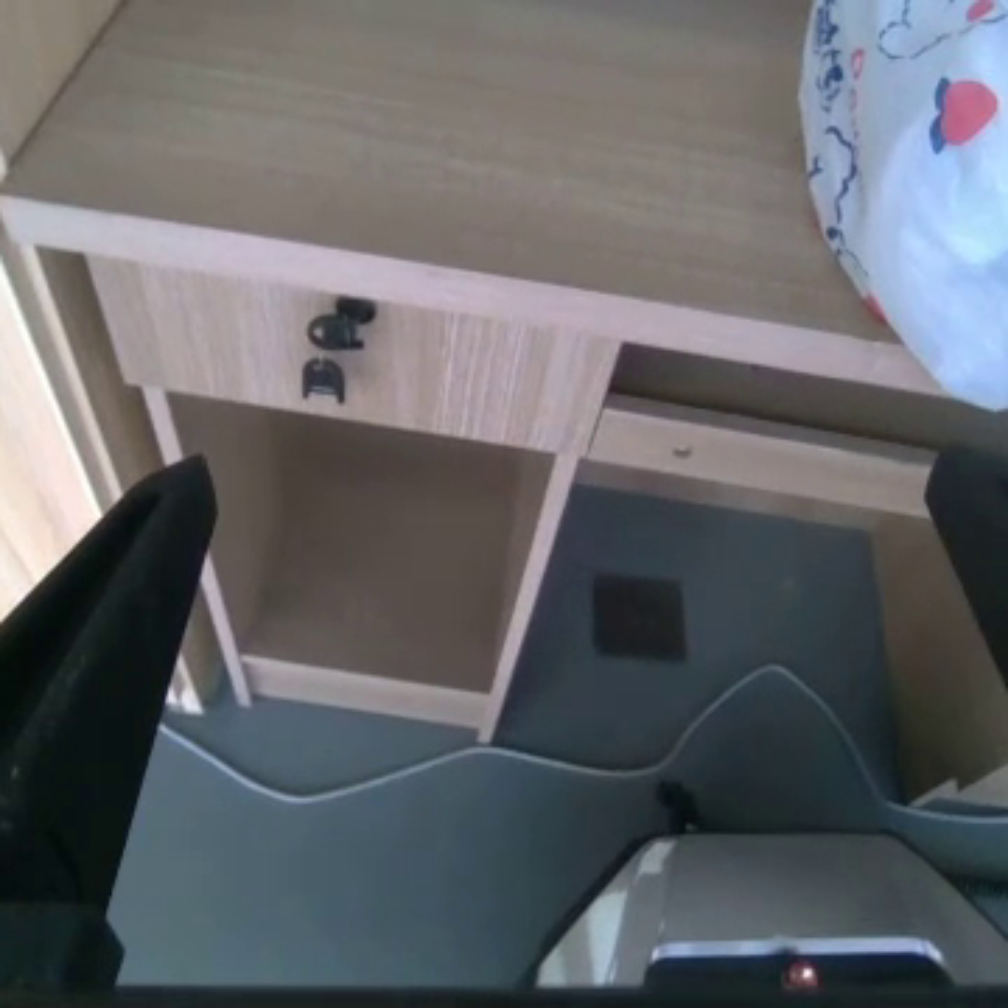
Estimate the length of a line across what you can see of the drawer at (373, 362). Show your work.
Actual span ≈ 28.5 cm
Opposite edges: (110, 321), (602, 399)
Apparent span = √((602 - 110)² + (399 - 321)²) = 498 px
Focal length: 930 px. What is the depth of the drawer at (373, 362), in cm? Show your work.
Distance from the camera = focal length × actual span / apparent span = 930 × 28.5 / 498 = 53.2 cm
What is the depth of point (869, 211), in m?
0.420
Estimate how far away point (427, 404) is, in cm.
55.2
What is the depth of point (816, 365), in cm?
46.8
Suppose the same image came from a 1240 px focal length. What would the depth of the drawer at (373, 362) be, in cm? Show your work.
Distance from the camera = focal length × actual span / apparent span = 1240 × 28.5 / 498 = 71.0 cm
